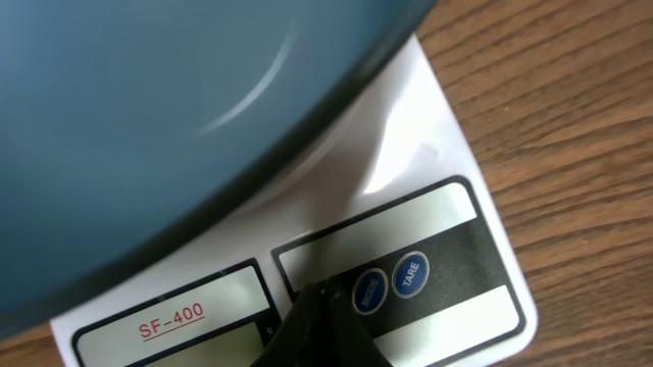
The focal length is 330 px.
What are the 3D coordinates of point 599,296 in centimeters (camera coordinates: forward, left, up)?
(12.0, -9.9, -4.1)

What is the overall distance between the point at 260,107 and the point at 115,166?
5.3 cm

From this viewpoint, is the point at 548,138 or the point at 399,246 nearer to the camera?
the point at 399,246

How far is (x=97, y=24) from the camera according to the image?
11.6 cm

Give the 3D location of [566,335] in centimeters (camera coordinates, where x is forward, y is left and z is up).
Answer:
(11.9, -8.7, -5.5)

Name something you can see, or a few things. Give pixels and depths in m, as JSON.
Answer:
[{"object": "white scale", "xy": [429, 174], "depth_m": 0.108}]

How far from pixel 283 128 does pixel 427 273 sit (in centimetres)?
6.7

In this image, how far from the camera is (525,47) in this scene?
13.3 centimetres

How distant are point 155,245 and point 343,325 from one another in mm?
73

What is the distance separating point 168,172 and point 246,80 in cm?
4.1

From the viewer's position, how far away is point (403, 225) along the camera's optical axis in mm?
107

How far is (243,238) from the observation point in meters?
0.108

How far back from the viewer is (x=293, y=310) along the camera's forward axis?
7.6cm

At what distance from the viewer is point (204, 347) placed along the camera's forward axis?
108 mm

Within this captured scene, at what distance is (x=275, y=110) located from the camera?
113 millimetres

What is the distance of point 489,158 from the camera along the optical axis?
129mm
